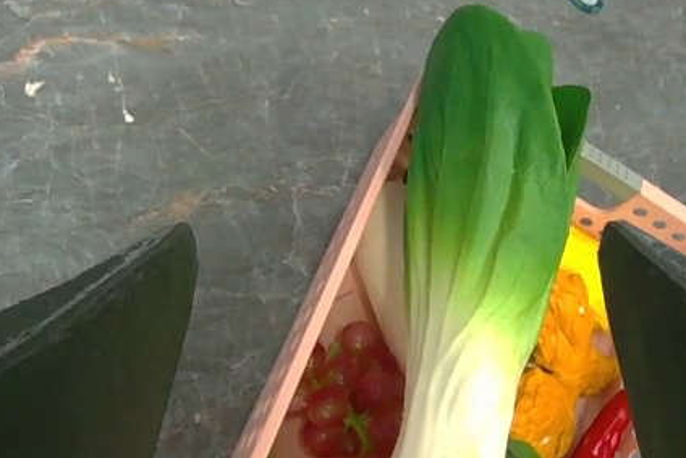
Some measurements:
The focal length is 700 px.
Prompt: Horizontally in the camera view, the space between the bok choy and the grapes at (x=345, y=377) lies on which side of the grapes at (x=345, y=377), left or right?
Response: right

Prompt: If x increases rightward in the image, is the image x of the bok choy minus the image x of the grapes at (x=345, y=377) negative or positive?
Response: positive

